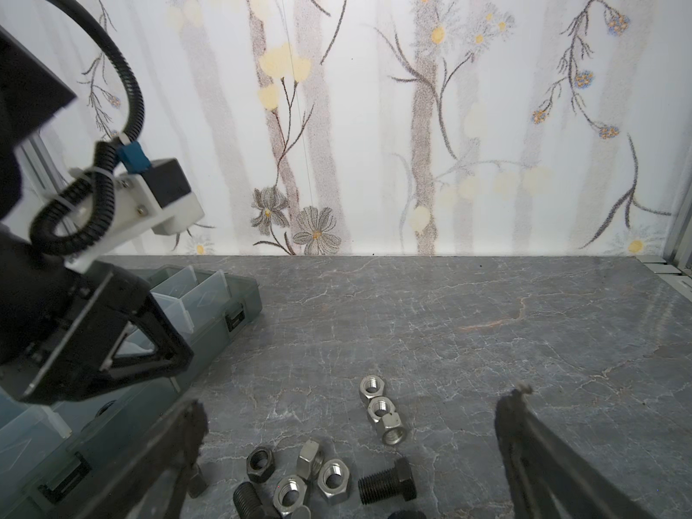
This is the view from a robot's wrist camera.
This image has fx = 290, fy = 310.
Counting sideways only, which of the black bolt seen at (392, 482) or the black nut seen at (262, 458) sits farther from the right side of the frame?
the black nut
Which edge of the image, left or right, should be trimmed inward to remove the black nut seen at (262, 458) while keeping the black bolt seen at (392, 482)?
left
